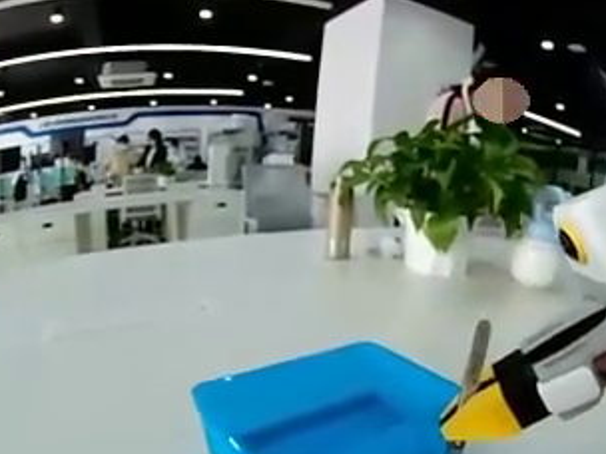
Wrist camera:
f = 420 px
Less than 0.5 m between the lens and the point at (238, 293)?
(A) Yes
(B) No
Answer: B
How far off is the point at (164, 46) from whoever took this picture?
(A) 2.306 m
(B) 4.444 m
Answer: B
